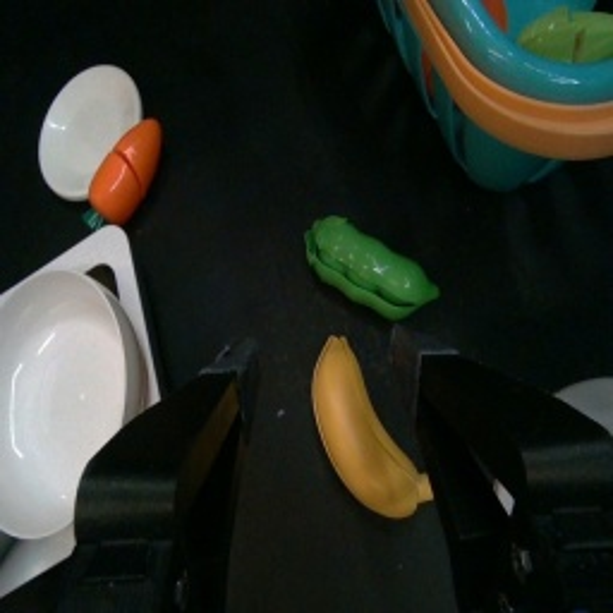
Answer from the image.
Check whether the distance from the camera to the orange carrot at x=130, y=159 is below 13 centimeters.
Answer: No
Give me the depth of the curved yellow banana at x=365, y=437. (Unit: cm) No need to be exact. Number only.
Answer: 22
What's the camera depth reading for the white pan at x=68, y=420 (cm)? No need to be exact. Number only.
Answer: 24
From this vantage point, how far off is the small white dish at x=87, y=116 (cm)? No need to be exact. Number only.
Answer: 37
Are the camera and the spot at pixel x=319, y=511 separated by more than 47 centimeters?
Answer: No
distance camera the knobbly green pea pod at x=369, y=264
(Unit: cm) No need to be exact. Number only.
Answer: 25
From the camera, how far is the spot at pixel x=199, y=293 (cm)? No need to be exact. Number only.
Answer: 30
